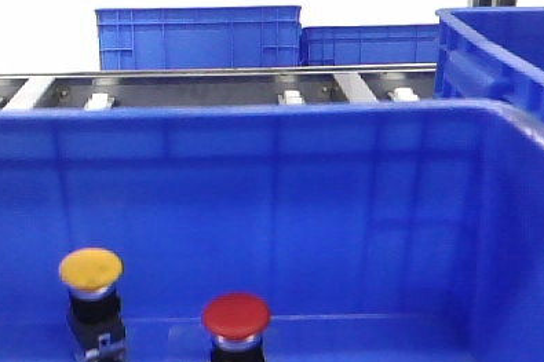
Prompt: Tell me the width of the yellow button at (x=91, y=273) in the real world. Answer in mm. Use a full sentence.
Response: The width across the yellow button at (x=91, y=273) works out to 39 mm.

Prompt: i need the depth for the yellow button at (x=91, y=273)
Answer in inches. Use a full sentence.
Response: Looking through the camera, the yellow button at (x=91, y=273) is about 16 in away.

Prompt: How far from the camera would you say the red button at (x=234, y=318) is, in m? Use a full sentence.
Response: From the lens, the red button at (x=234, y=318) is about 0.37 m away.

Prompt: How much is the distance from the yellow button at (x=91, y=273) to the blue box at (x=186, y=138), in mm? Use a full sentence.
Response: A string stretched from the yellow button at (x=91, y=273) to the blue box at (x=186, y=138) would measure 103 mm.

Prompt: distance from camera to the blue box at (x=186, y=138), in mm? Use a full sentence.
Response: The camera is separated from the blue box at (x=186, y=138) by 427 mm.

